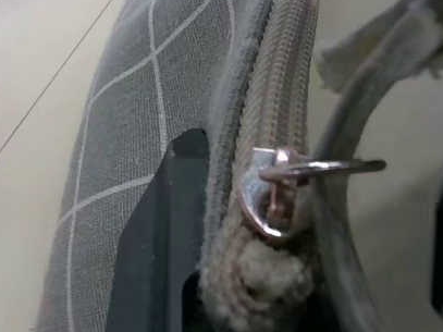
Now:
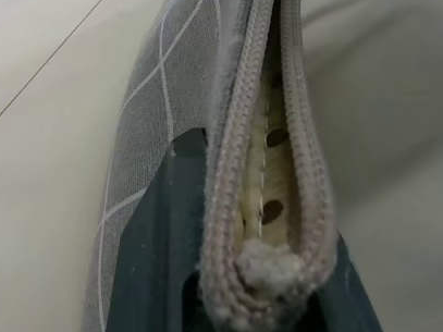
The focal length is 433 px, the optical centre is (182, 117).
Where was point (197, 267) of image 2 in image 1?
on the gripper
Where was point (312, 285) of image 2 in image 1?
on the gripper
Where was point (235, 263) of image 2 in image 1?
on the gripper
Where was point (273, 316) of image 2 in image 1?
on the gripper
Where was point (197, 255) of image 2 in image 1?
on the gripper
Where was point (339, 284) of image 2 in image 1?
on the gripper
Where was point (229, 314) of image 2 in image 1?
on the gripper
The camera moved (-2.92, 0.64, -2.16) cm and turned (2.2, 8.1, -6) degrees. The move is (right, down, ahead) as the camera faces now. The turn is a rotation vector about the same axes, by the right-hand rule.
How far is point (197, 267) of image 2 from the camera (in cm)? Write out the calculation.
In image 1: it moves with the camera, so can't triangulate
Depth ≈ 5.9 cm
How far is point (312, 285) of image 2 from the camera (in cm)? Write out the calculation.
In image 1: it moves with the camera, so can't triangulate
Depth ≈ 5.8 cm
